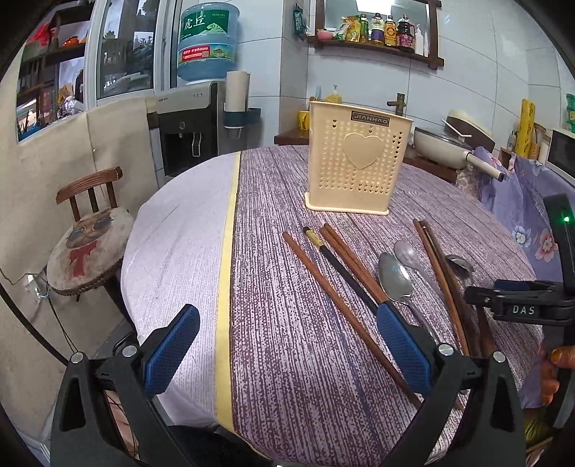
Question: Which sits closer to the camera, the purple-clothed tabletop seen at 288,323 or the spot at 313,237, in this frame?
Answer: purple-clothed tabletop seen at 288,323

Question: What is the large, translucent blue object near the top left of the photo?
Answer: It is a large water bottle of the kind used on a water dispenser.

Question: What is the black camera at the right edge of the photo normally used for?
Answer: It is normally used for taking photographs or recording video.

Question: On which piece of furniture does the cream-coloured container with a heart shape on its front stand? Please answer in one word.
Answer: Table

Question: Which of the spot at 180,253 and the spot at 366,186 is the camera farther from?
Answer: spot at 366,186

